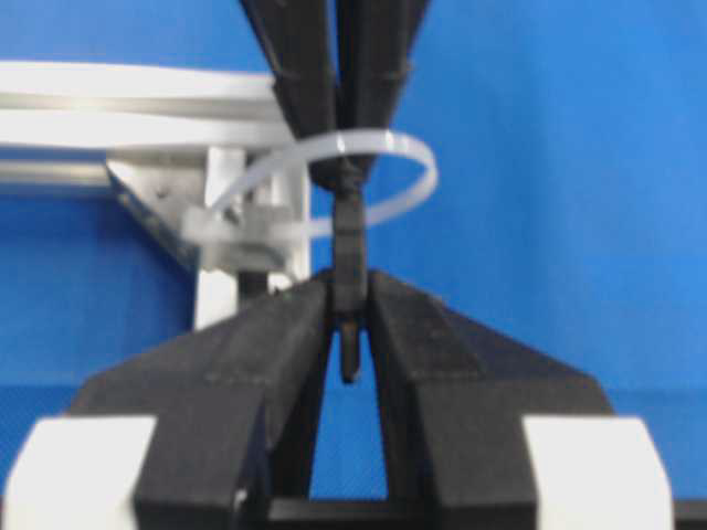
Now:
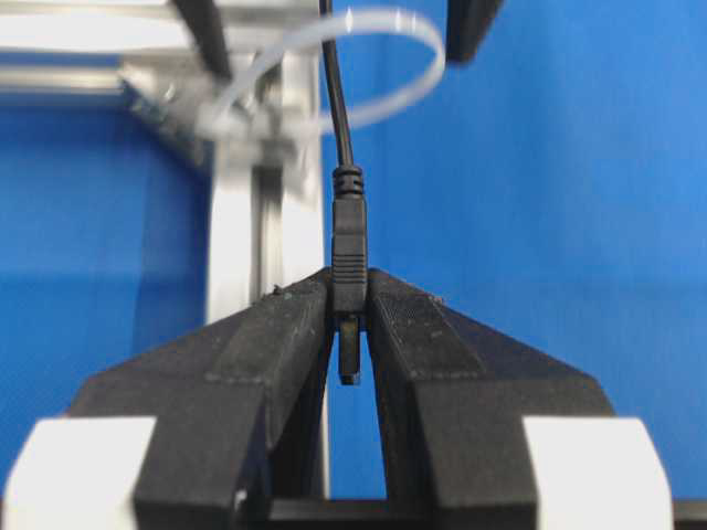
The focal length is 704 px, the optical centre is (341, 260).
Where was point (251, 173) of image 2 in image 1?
[237, 279]
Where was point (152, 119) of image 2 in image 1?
[139, 212]
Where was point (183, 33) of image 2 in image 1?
[172, 132]
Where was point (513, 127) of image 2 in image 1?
[502, 220]
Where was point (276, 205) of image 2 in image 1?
hidden
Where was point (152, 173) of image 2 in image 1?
[138, 266]
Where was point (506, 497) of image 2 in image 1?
on the gripper
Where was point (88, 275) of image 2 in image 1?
[70, 373]
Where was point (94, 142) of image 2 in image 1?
[80, 233]
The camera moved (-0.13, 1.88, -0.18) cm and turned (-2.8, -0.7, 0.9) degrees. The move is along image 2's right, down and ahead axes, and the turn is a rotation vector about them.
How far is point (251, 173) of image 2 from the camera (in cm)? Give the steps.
In image 1: (237, 279)
Lens distortion: small
Corrected for the turn = (237, 279) rotated by (2.8, 0.7, -0.9) degrees = (246, 246)
Disparity in y = 246 - 173 = 73 px
Pixels from centre = 246 - 260 = -14 px
Depth = (focal length · move down - pixels from centre · move ahead) / disparity = (704 · 1.88 - (-14) · (-0.18)) / 73 = (1323.52 - 2.52) / 73 = 1321 / 73 = 18.1 cm
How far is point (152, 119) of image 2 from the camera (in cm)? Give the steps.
In image 1: (139, 212)
Lens distortion: small
Corrected for the turn = (139, 212) rotated by (2.8, 0.7, -0.9) degrees = (146, 181)
Disparity in y = 181 - 119 = 62 px
Pixels from centre = 181 - 260 = -79 px
Depth = (focal length · move down - pixels from centre · move ahead) / disparity = (704 · 1.88 - (-79) · (-0.18)) / 62 = (1323.52 - 14.22) / 62 = 1309.3 / 62 = 21.1 cm
